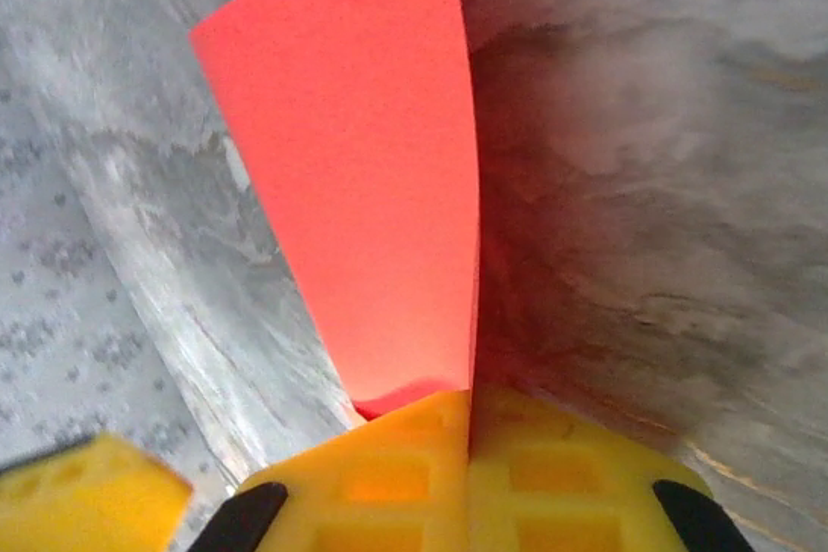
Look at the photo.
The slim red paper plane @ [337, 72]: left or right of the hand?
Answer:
left
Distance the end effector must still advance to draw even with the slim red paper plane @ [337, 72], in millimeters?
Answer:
~33 millimeters
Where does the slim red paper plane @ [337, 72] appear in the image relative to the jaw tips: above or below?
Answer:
above
